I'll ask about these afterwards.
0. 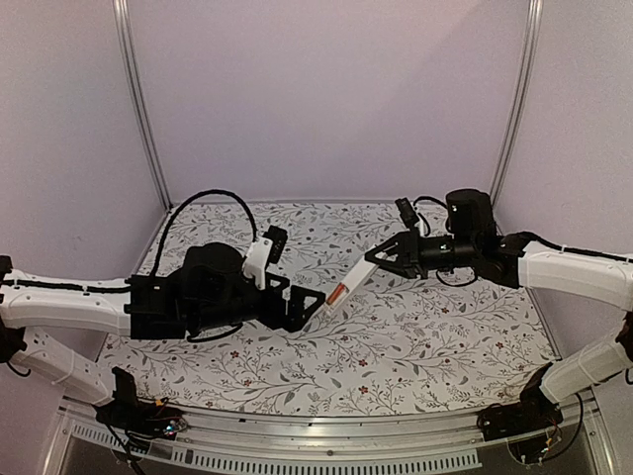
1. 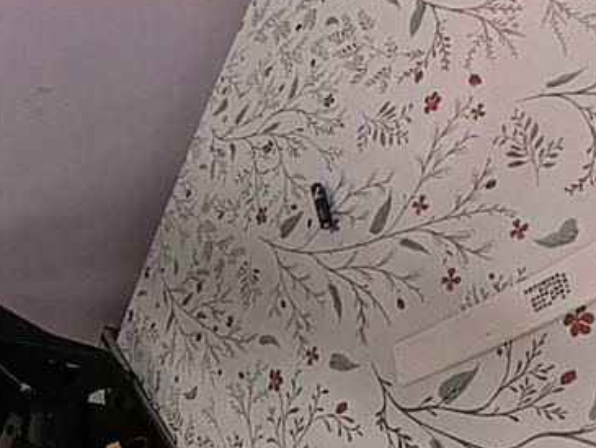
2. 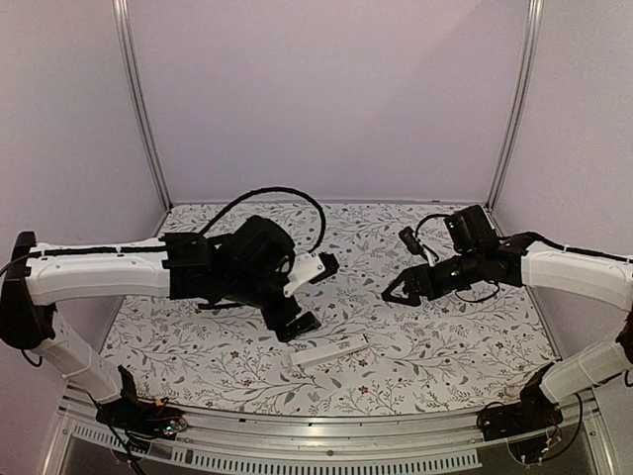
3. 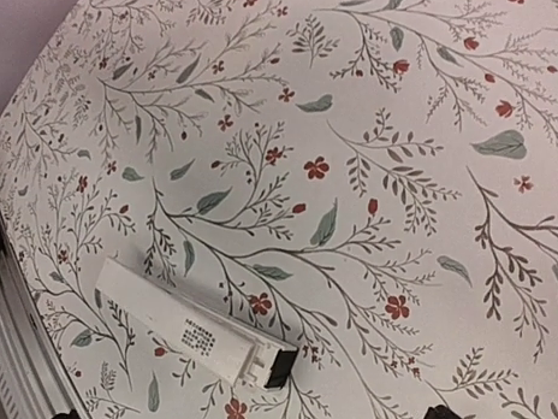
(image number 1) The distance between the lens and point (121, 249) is seventy-six centimetres.
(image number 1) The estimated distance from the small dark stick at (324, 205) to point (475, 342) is eighteen centimetres.
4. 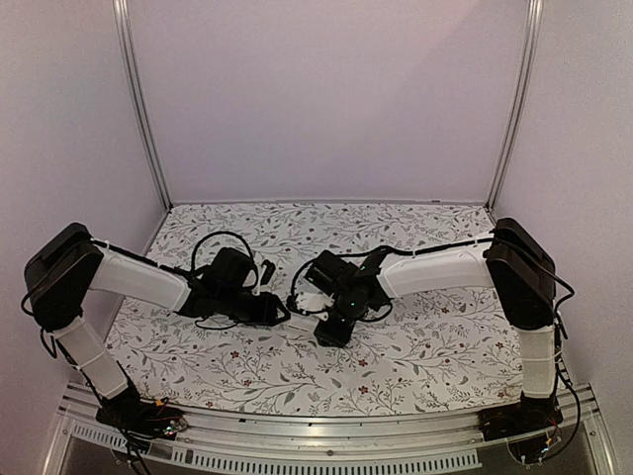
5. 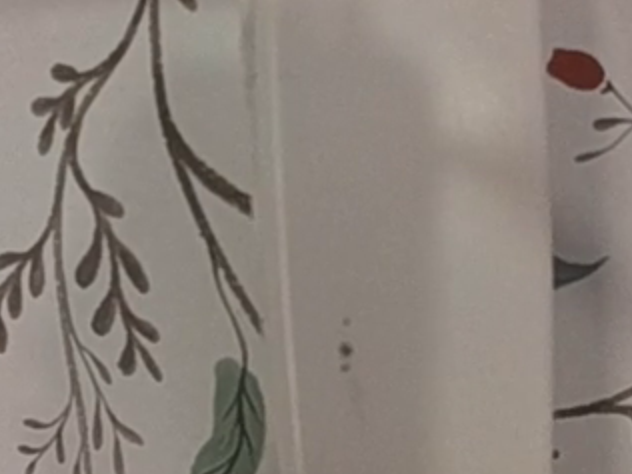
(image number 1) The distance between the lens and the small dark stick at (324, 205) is forty-five centimetres.
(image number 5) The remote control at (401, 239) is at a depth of six centimetres.
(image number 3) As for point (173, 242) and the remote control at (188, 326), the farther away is point (173, 242).
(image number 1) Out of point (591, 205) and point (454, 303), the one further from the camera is point (454, 303).
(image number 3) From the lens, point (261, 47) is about thirty-three centimetres away.
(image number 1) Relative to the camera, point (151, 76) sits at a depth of seventy-two centimetres.
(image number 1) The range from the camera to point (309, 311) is forty-four centimetres.
